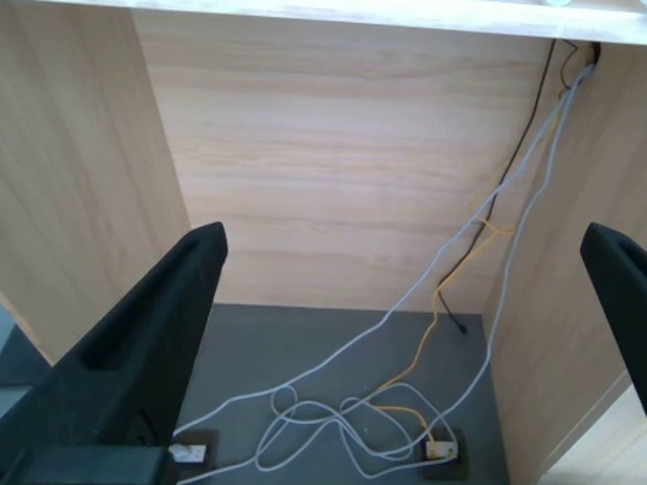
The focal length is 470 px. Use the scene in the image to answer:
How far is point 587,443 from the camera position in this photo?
0.724 m

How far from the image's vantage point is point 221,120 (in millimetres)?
930

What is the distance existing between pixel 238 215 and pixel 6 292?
0.537 meters

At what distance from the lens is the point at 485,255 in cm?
109.6

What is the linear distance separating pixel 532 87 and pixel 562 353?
46.1 centimetres

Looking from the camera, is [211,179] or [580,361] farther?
[211,179]

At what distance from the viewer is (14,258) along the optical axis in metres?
0.592

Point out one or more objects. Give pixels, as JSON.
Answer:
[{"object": "loose cables", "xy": [388, 417]}]

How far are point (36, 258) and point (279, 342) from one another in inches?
26.38

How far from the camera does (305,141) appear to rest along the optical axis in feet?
3.093

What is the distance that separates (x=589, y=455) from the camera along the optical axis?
75.5 centimetres

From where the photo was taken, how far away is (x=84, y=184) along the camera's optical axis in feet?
2.345

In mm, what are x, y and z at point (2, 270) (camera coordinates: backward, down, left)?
(-576, 32, 352)

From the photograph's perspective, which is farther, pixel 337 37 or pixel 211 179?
pixel 211 179

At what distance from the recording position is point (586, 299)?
724 mm

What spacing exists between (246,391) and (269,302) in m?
0.249

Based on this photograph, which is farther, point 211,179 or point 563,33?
point 211,179

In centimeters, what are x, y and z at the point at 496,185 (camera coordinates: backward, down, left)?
(-96.6, -11.4, -35.3)
